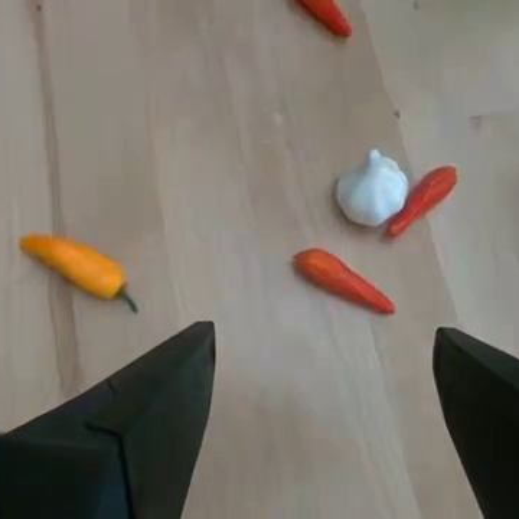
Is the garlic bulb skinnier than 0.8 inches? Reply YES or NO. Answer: NO
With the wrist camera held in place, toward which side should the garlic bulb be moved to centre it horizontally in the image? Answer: Left
